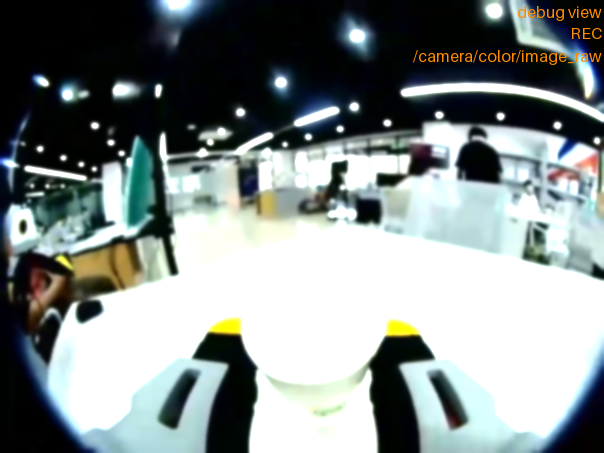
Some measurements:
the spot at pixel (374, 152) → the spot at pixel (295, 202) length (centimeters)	273.8
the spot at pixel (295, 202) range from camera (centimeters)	550.2
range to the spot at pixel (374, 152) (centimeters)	537.0
